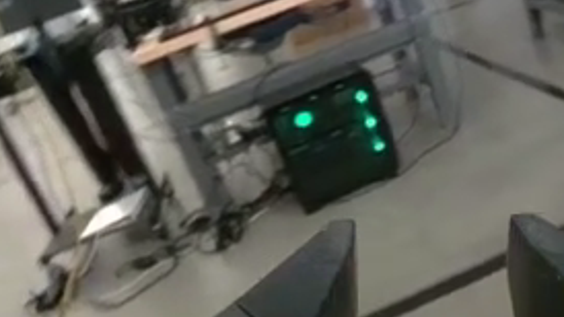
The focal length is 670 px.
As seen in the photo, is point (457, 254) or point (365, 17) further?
point (365, 17)

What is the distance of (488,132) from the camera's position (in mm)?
2789

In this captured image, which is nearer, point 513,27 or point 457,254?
point 457,254

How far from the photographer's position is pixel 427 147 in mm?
2911

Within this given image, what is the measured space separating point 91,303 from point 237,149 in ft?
2.838

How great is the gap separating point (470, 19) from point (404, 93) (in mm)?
1452

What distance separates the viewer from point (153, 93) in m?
3.006

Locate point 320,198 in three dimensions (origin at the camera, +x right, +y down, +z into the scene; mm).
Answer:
(168, 168, 2829)

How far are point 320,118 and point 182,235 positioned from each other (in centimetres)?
83.8

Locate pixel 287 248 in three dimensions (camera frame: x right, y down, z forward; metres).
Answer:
(0.028, 0.340, 2.583)

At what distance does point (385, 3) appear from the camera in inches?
116.58

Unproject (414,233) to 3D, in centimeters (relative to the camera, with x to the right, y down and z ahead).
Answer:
(46.6, 26.1, 229.9)

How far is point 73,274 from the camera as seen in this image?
122.13 inches

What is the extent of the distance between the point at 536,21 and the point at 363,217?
7.065ft

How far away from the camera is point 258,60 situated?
3184mm

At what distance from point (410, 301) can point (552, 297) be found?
1946 mm

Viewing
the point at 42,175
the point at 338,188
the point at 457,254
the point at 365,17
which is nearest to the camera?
the point at 457,254

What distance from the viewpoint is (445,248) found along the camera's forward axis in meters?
2.138

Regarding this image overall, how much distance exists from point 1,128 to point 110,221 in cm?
67.8

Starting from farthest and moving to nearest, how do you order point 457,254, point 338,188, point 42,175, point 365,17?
1. point 42,175
2. point 365,17
3. point 338,188
4. point 457,254

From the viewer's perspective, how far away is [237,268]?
260.2 cm

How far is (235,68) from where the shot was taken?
3179 millimetres
